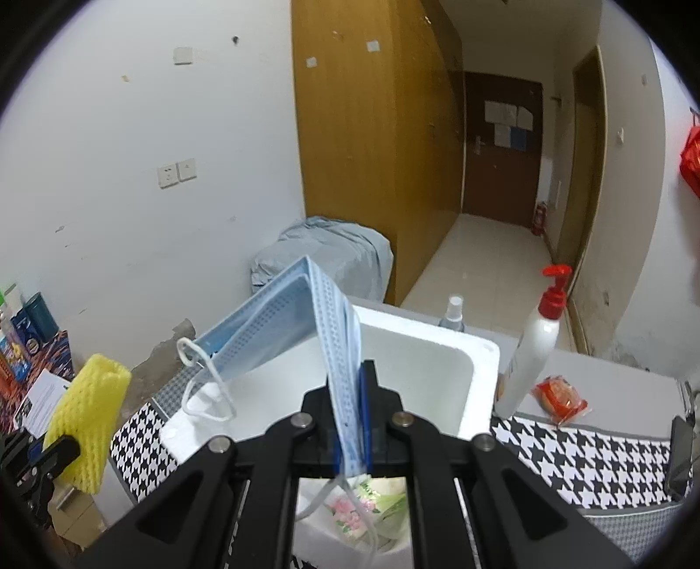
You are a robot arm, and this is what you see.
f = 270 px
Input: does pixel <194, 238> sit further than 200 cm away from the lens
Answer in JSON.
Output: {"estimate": false}
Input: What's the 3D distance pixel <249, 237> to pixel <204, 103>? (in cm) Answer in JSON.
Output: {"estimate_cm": 70.4}
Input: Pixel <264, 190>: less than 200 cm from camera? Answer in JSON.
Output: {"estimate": true}
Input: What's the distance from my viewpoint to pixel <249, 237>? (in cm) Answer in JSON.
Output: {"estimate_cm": 124.3}
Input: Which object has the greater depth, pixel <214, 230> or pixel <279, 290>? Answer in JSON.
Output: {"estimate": "pixel <214, 230>"}
